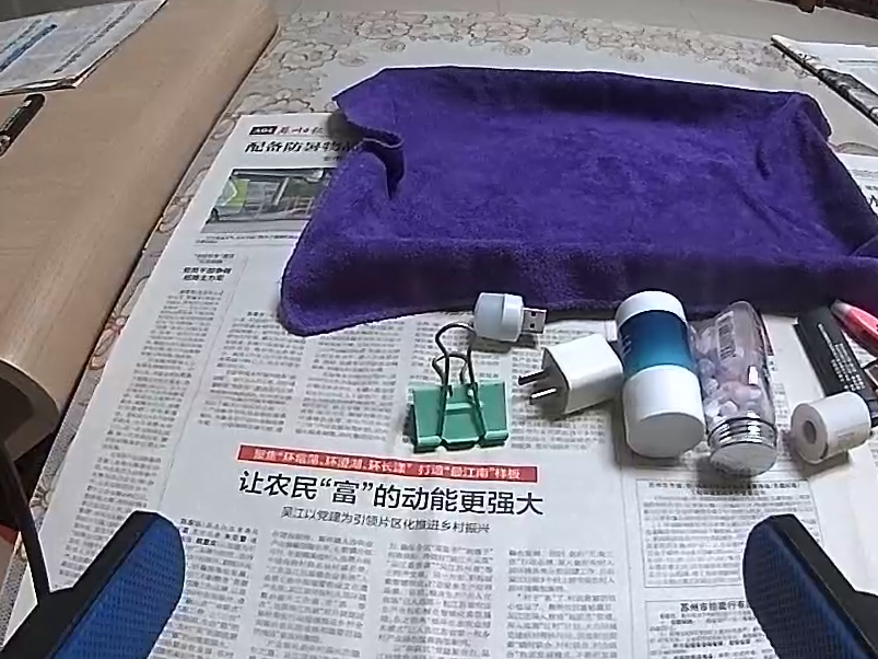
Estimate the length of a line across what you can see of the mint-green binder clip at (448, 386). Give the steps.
True span ≈ 4.1 cm
Opposite edges: (412, 389), (504, 383)
Apparent span = √((504 − 412)² + (389 − 383)²) = 92 px
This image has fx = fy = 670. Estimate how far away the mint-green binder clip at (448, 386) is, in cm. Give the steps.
Depth = focal length × true span / apparent span = 670 × 4.1 / 92 = 29.9 cm
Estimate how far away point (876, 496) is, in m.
0.278
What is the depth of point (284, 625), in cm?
23.8
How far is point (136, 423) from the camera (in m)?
0.300
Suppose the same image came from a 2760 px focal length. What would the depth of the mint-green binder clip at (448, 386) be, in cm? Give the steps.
Depth = focal length × true span / apparent span = 2760 × 4.1 / 92 = 123.0 cm
